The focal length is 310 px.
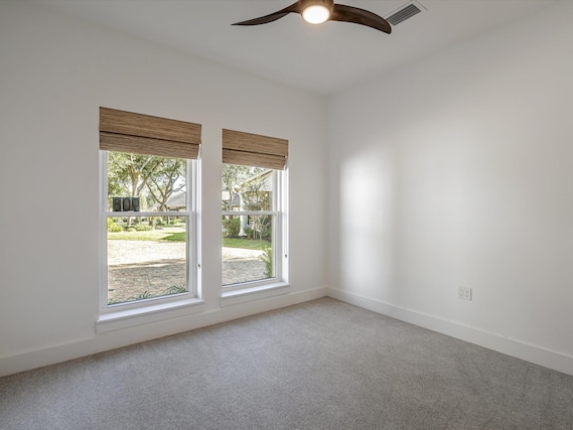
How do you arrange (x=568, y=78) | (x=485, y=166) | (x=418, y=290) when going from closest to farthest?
(x=568, y=78) < (x=485, y=166) < (x=418, y=290)

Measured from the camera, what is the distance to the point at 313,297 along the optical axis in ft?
14.2

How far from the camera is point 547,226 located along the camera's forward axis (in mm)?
2474

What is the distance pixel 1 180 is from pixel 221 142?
6.14 ft

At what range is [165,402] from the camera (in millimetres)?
2066

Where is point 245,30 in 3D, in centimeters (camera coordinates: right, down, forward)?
(-37, -166, 284)

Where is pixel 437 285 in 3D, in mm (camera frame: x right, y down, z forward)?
(1568, 731, 3221)

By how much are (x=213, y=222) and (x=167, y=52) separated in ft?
5.77

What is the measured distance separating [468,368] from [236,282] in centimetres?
251

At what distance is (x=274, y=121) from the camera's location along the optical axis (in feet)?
13.0

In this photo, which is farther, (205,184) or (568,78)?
(205,184)

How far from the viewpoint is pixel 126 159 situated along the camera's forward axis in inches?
121

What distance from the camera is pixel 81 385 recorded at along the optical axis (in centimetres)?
227

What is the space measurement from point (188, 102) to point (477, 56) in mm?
2839

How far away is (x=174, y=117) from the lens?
319 centimetres

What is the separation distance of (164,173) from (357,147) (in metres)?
2.36

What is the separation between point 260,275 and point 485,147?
2.85 meters

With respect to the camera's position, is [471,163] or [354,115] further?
[354,115]

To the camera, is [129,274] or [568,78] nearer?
[568,78]

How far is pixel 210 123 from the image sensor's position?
3.43 meters

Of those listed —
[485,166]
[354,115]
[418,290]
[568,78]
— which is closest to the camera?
[568,78]

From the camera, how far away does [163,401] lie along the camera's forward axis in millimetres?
2076

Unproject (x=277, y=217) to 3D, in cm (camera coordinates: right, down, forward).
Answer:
(-12, 3, 420)
